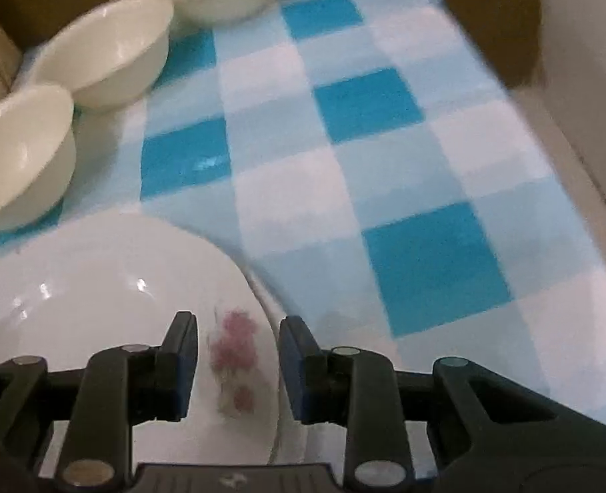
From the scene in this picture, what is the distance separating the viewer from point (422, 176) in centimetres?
24.1

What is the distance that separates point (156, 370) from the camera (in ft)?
0.329

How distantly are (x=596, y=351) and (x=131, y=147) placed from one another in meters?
0.282

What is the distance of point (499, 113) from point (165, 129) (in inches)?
8.01

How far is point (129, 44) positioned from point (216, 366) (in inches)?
11.25

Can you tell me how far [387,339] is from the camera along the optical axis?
0.200m

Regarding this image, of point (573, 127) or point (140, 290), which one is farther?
point (573, 127)

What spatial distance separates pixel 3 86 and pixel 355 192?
354 mm

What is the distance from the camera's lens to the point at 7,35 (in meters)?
0.399

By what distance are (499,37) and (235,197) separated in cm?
44.8

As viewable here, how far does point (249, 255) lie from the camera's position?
0.236 meters

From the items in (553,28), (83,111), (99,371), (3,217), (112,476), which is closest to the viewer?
(112,476)

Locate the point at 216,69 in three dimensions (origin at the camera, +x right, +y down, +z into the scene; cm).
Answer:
(-5.8, -12.2, 32.6)

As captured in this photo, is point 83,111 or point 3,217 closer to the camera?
point 3,217

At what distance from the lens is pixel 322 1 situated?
0.351 m

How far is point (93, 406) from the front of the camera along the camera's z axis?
2.82 inches

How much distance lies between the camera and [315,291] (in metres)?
0.219

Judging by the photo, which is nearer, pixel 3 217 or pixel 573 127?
pixel 3 217

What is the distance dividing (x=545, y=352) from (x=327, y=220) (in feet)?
0.386

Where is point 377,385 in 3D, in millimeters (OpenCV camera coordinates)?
(14, 25, 87)

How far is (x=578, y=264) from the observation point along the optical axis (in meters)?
0.198

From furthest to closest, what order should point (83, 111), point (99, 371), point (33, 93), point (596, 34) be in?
point (596, 34) > point (83, 111) > point (33, 93) > point (99, 371)

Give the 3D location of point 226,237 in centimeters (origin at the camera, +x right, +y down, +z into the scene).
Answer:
(-3.8, -0.5, 24.4)
